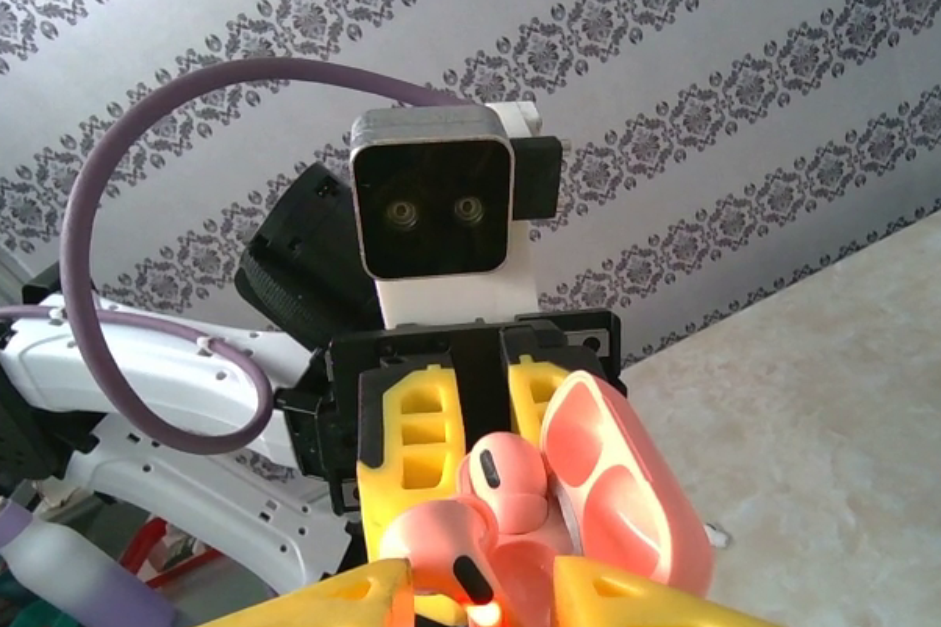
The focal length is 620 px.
From the fingertips, the distance to the earbud located at (505,463) comes to 32 mm.
